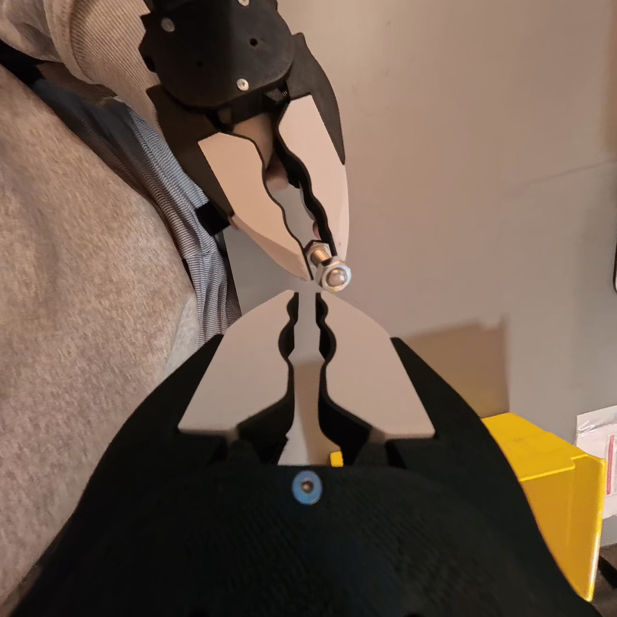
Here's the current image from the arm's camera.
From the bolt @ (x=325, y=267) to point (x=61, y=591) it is 130mm.
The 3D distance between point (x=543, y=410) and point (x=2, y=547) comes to 556mm.
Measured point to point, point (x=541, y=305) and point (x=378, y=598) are 422mm apart.
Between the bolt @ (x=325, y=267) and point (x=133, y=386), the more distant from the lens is point (x=133, y=386).
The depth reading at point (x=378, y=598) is 38mm.
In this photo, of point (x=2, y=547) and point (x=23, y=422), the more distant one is point (x=23, y=422).
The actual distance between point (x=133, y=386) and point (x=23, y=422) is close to 66mm.
